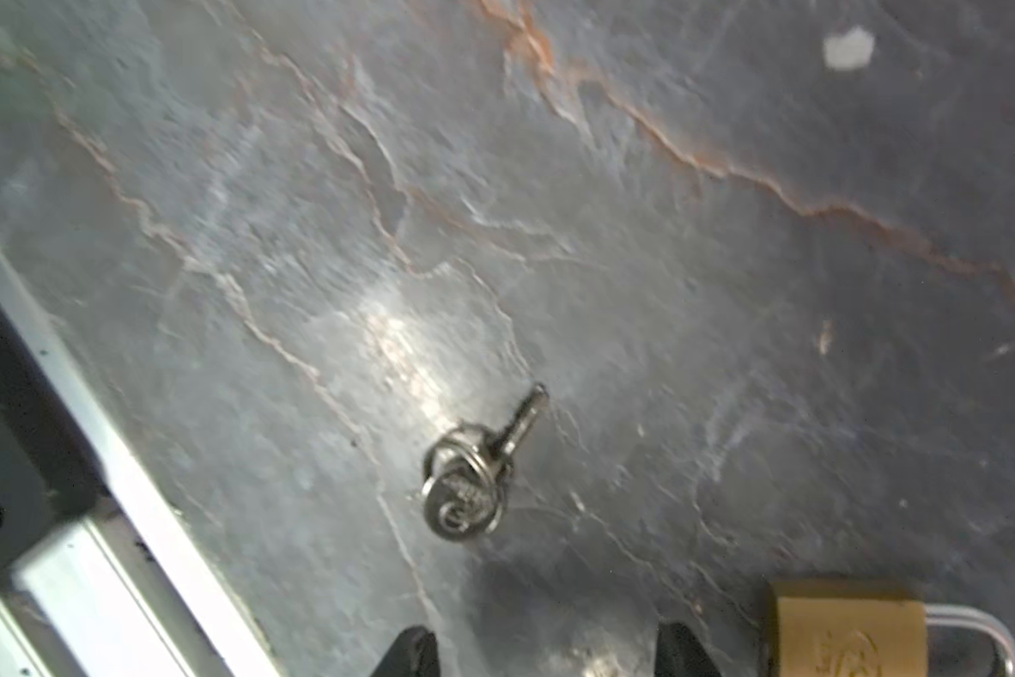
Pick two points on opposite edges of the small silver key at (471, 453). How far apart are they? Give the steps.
True size ≈ 1.5 cm
Edge pixels: (439, 440), (513, 470)
Apparent size = √((513 - 439)² + (470 - 440)²) = 80 px
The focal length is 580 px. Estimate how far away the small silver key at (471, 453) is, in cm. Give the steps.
Depth = focal length · true size / apparent size = 580 · 1.5 / 80 = 10.9 cm
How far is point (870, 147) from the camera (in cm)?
9.9
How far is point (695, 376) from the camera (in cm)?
10.6
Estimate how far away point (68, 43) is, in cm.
11.2
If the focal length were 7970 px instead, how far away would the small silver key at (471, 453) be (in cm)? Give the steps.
Depth = focal length · true size / apparent size = 7970 · 1.5 / 80 = 149.4 cm
